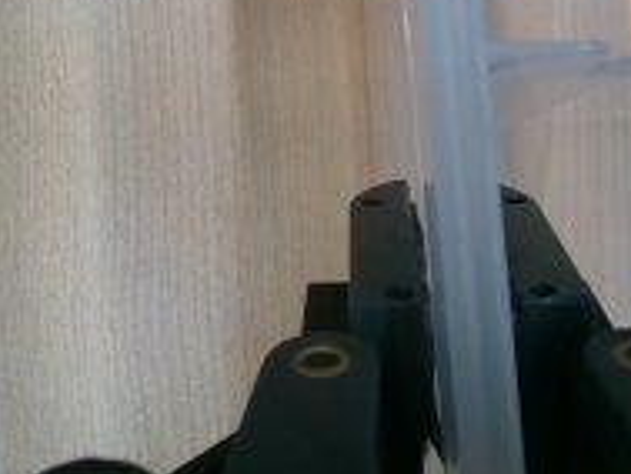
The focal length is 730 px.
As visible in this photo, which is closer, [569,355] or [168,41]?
[569,355]

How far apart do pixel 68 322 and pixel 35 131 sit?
0.136ft

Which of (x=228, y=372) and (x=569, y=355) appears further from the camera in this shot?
(x=228, y=372)

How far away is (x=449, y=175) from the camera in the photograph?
0.058 metres

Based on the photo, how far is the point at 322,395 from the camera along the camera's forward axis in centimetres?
6.6

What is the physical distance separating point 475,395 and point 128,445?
0.117 metres

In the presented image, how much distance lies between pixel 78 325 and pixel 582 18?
131 mm

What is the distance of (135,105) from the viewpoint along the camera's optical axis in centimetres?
16.0

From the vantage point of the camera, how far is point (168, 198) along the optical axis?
0.161 meters

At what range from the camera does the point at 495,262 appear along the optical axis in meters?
0.060

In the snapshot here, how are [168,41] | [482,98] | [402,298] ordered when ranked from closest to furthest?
1. [482,98]
2. [402,298]
3. [168,41]

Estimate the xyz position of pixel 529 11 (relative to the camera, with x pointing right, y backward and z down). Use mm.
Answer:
(49, -160, -52)

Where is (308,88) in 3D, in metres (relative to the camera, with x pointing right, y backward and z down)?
(-0.001, -0.160, -0.033)

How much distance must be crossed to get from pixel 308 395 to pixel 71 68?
0.389 ft

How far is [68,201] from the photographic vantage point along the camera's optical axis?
0.526ft

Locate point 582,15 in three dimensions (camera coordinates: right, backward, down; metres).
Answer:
(0.062, -0.160, -0.051)

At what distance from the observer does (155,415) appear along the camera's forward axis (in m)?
0.162

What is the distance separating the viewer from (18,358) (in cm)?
16.2

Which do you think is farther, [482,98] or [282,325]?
[282,325]

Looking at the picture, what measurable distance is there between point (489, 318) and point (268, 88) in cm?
10.9

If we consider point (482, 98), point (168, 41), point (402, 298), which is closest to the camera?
point (482, 98)

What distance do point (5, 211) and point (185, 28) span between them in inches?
2.17

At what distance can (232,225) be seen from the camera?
6.34 inches
